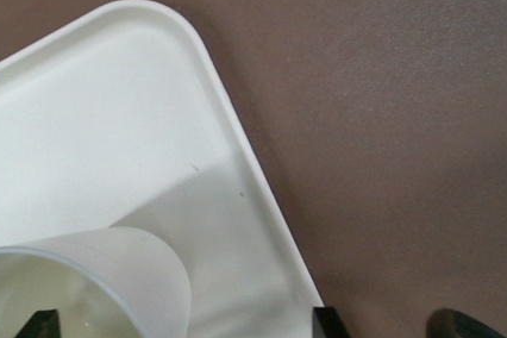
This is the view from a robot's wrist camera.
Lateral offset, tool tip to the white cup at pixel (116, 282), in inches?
Best guess: 0.7 in to the left.
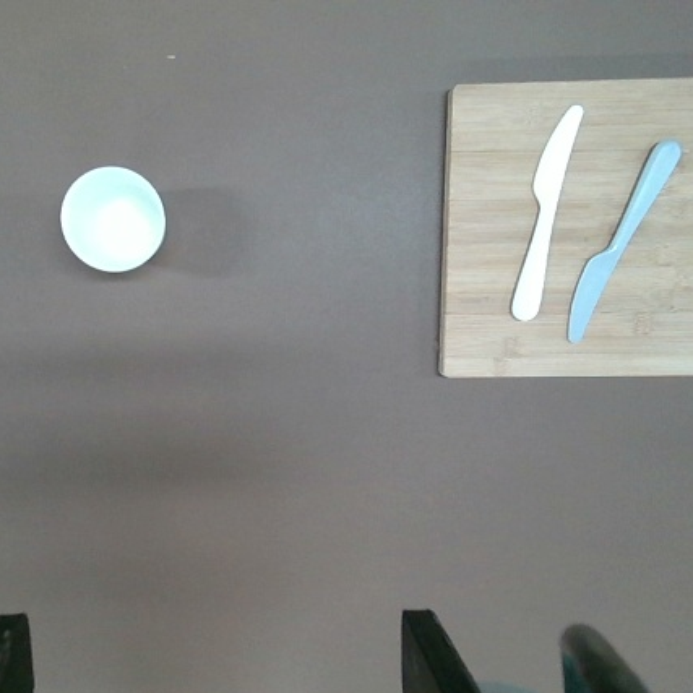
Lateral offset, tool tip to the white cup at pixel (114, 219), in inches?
Best guess: 4.0 in to the left.
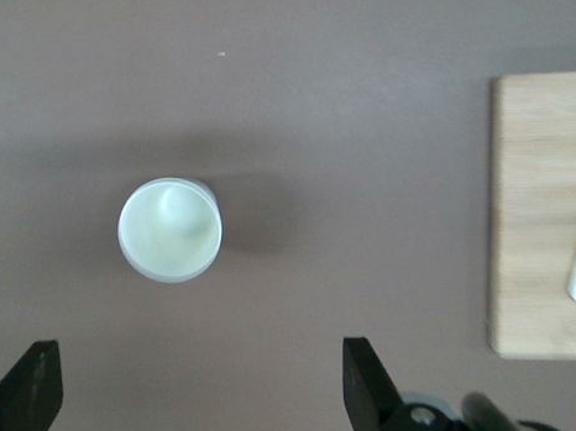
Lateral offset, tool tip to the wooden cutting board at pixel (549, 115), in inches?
Best guess: 10.6 in to the right.
